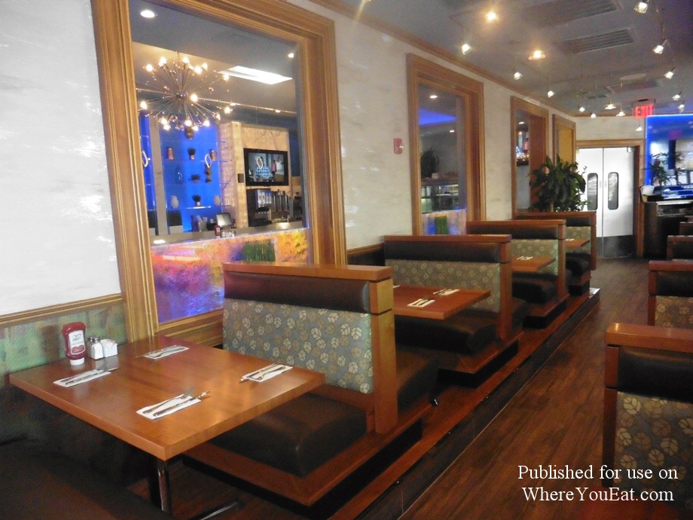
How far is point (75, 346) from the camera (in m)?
2.19
